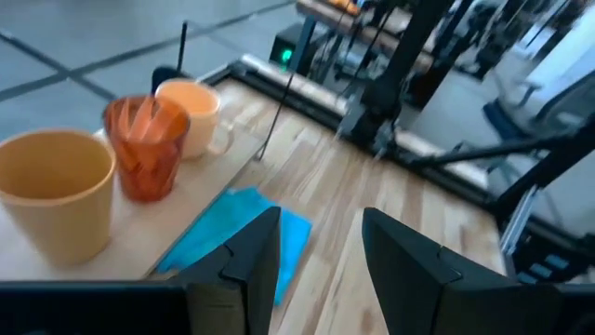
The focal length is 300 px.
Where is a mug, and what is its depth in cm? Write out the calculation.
Pixel: (187, 92)
Edges: (180, 78), (212, 153)
Size in pixels = √((212 − 180)² + (153 − 78)²) = 82 px
True size ≈ 12.3 cm
Depth = focal length × true size ÷ size in pixels = 300 × 12.3 ÷ 82 = 45.0 cm
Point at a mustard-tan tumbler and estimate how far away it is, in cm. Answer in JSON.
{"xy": [57, 161], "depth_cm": 27.7}
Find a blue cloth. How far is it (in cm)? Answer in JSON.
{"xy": [240, 205], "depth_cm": 46.7}
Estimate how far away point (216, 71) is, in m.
0.736
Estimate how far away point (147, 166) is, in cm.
32.5
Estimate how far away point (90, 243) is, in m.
0.291
